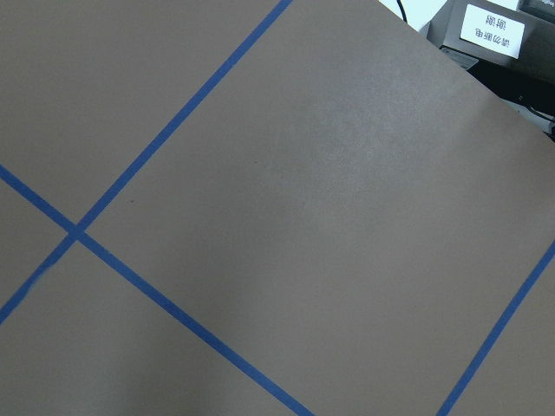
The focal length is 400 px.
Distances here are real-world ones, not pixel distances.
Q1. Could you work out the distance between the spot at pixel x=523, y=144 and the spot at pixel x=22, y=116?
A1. 53.4 cm

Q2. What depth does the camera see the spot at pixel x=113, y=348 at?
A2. 38.2 cm

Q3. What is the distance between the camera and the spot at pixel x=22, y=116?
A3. 39.9 cm

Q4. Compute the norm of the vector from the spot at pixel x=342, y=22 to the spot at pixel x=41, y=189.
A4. 36.1 cm

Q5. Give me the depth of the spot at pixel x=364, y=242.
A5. 41.8 cm

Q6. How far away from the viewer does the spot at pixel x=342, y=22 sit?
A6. 44.4 cm

